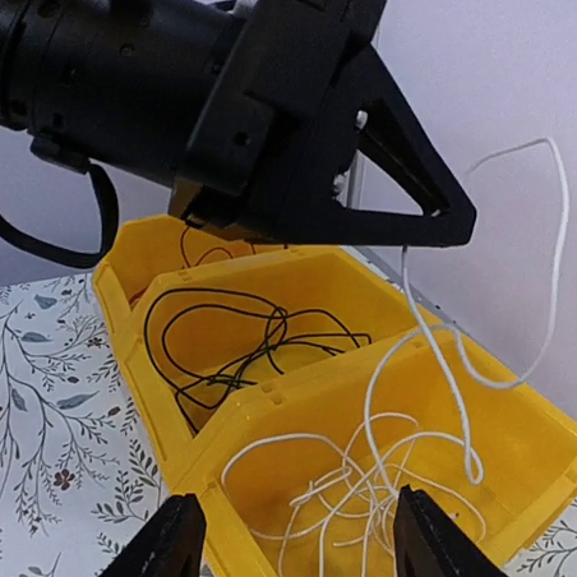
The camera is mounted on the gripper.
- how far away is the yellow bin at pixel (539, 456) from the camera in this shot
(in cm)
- 19.0 centimeters
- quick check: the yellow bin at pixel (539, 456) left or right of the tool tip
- Right
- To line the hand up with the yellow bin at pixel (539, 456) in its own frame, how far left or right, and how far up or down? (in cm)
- Right by 12.8 centimeters, then down by 7.1 centimeters
